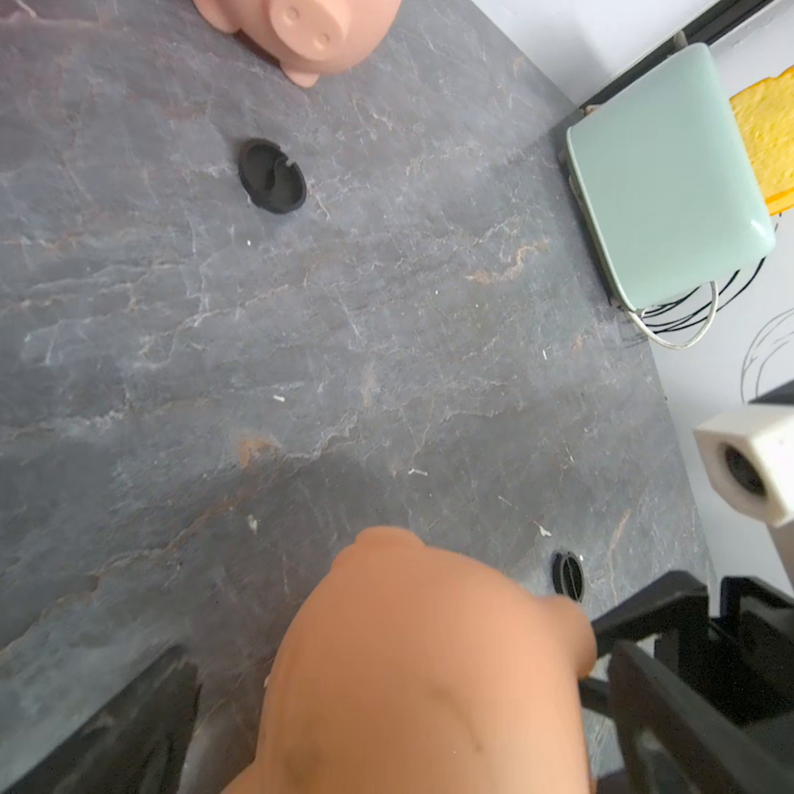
In a straight line, how far is the peach-tan piggy bank at (319, 34) from the fingertips (inches)? No need to be exact.
9 inches
